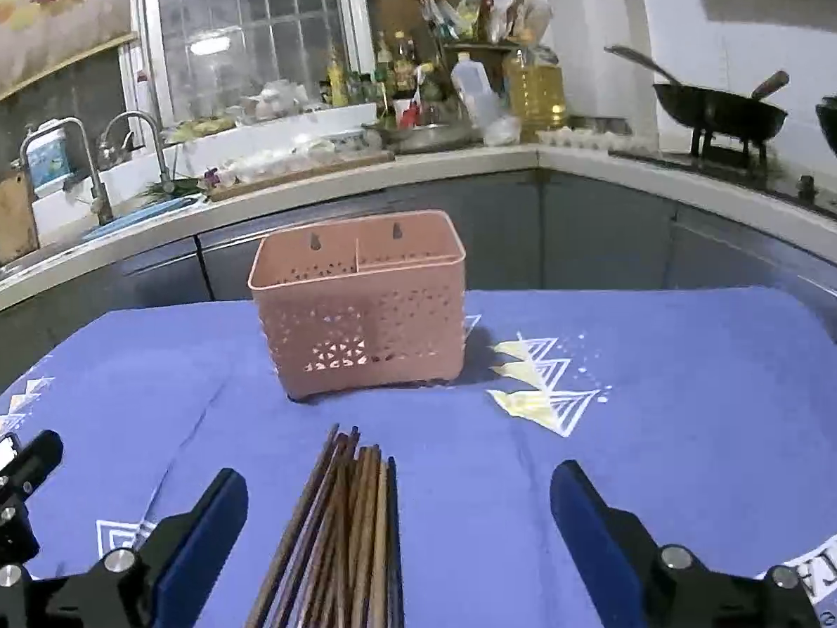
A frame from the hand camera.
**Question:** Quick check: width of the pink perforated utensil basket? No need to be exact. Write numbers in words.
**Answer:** fifteen centimetres

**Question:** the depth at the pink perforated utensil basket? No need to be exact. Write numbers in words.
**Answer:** thirty-one centimetres

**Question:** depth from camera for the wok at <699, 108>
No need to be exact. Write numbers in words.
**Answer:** fifty-five centimetres

